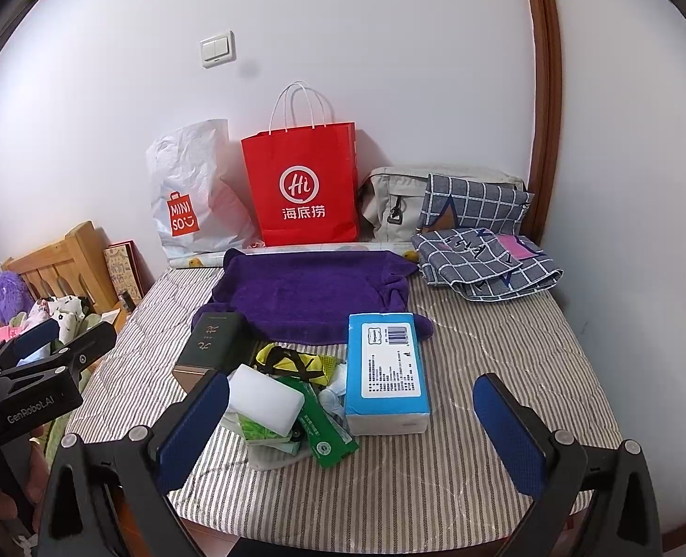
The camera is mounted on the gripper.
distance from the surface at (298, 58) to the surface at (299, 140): 23.0 centimeters.
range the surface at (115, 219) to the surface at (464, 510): 117.8 centimeters.
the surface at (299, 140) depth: 53.2 centimeters.
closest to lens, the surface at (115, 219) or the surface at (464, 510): The surface at (464, 510).
